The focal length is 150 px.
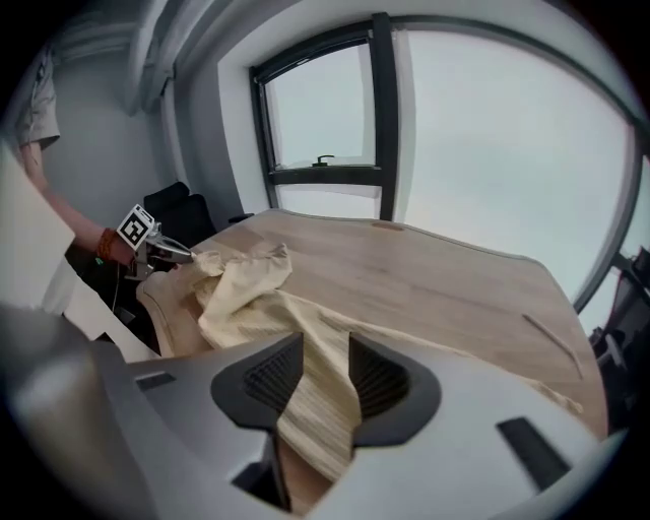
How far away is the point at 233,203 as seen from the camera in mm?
1032

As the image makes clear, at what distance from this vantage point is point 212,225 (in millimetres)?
990

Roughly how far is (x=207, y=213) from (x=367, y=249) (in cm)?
118.2

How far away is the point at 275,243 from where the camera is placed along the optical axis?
1.647 feet

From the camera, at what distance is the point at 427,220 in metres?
0.769

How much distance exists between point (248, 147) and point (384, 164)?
3.013ft

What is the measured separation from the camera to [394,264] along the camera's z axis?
36.3cm

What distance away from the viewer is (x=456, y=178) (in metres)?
0.575

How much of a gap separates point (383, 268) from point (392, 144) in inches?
24.65

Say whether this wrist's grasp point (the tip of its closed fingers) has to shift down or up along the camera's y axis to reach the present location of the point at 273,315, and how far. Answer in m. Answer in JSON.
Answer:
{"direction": "down", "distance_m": 0.047}

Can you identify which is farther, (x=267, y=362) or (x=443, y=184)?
(x=443, y=184)

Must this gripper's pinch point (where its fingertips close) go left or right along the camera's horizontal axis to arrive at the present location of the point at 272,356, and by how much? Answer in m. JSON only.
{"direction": "left", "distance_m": 0.021}

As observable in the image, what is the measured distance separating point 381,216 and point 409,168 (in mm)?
306

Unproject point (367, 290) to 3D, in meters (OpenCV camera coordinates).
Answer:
(0.086, 0.069, 0.301)

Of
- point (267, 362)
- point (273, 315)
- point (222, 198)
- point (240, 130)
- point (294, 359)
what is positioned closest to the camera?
point (267, 362)

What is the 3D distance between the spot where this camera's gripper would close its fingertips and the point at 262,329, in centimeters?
13.4

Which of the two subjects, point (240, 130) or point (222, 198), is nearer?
point (240, 130)

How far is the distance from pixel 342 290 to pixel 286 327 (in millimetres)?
135

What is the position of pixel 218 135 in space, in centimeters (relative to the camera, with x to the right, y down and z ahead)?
(-71.3, -81.6, 73.6)

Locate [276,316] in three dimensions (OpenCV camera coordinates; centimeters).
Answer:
(-8.2, 10.0, 24.1)

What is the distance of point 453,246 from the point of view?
0.408 meters

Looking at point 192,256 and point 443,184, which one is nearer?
point 192,256

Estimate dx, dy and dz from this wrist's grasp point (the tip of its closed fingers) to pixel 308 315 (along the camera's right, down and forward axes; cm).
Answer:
(-2.1, 4.2, 13.2)

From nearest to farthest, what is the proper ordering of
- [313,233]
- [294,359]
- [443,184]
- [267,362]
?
[267,362] < [294,359] < [313,233] < [443,184]

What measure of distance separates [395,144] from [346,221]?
45.0cm

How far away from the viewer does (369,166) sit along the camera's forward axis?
73.9cm

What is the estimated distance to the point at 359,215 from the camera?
963 mm
